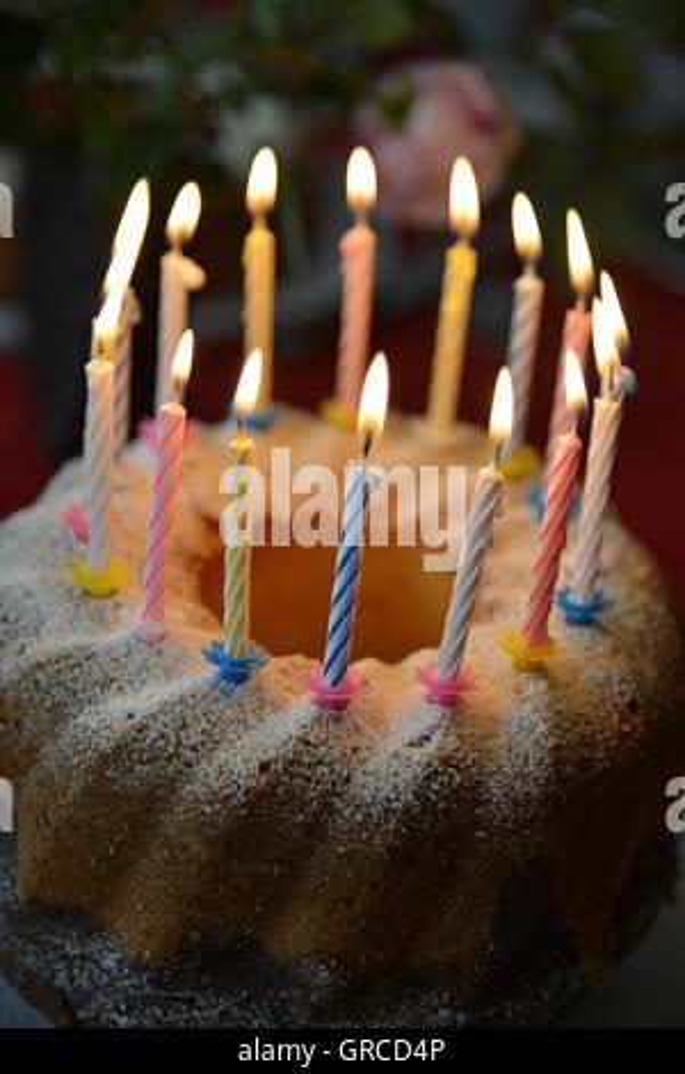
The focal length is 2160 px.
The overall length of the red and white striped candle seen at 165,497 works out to 0.07 metres.
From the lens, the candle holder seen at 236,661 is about 0.51 metres away.
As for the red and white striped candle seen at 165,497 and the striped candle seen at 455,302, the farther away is the striped candle.
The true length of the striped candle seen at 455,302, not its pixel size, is 0.08 metres.
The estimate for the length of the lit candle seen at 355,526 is 0.08 metres.
